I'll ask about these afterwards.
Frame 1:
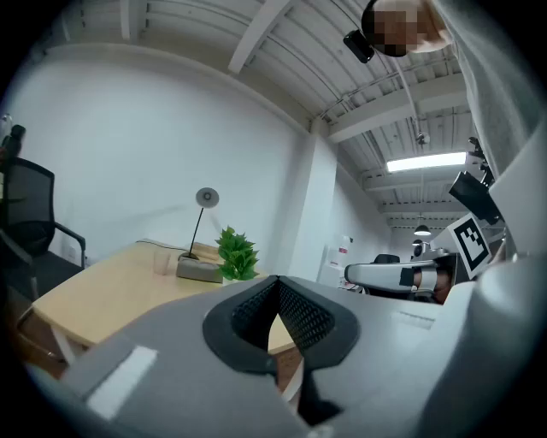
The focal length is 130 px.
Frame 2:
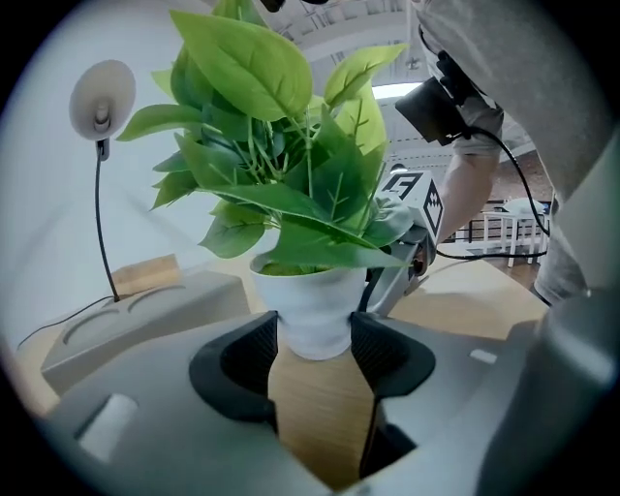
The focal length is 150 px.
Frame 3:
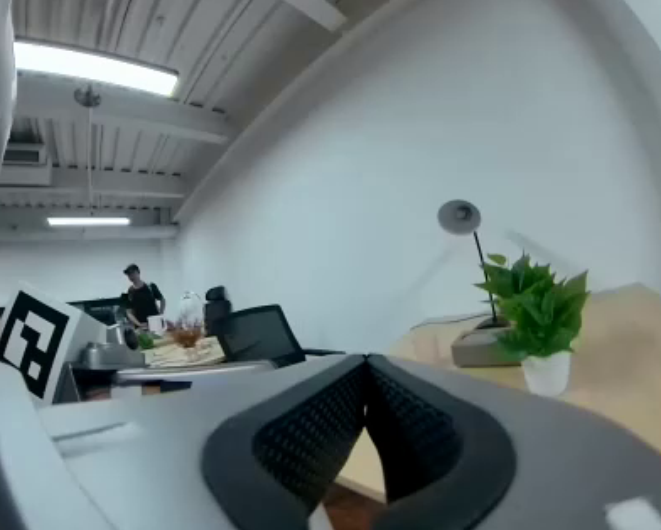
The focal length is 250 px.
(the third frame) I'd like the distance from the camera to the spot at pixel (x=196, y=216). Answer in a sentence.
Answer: The camera sees the spot at pixel (x=196, y=216) at a depth of 3.33 meters.
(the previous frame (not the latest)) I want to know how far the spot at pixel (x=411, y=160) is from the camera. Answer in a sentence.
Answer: The range from the camera to the spot at pixel (x=411, y=160) is 3.53 meters.
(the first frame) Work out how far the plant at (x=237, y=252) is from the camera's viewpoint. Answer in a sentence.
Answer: Seen from the camera, the plant at (x=237, y=252) lies at a depth of 0.49 meters.
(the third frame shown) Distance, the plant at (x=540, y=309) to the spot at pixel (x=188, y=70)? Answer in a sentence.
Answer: Measured point to point, the plant at (x=540, y=309) and the spot at pixel (x=188, y=70) are 2.59 meters apart.
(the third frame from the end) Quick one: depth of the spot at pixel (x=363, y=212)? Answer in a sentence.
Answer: The spot at pixel (x=363, y=212) appears at a camera distance of 2.92 meters.
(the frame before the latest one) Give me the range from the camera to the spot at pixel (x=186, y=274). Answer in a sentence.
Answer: The spot at pixel (x=186, y=274) appears at a camera distance of 0.42 meters.
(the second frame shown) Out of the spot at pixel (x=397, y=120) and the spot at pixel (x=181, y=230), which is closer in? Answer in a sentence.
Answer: Of the two, the spot at pixel (x=397, y=120) and the spot at pixel (x=181, y=230), the one nearest the camera is the spot at pixel (x=181, y=230).
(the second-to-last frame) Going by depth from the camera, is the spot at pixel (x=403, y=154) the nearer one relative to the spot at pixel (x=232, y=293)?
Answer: no
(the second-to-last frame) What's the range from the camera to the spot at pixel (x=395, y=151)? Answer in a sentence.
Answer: The spot at pixel (x=395, y=151) appears at a camera distance of 3.68 meters.
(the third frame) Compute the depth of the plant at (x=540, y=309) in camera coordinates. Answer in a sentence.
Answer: The plant at (x=540, y=309) appears at a camera distance of 0.36 meters.
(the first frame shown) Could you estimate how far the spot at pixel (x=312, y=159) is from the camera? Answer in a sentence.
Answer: The range from the camera to the spot at pixel (x=312, y=159) is 1.48 meters.
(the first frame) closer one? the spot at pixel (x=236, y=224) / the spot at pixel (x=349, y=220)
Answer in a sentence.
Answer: When the spot at pixel (x=236, y=224) and the spot at pixel (x=349, y=220) are compared by distance to the camera, the closer is the spot at pixel (x=236, y=224).
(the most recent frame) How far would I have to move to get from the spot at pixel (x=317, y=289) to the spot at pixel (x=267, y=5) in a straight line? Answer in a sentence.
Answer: The straight-line distance between the spot at pixel (x=317, y=289) and the spot at pixel (x=267, y=5) is 2.01 meters.
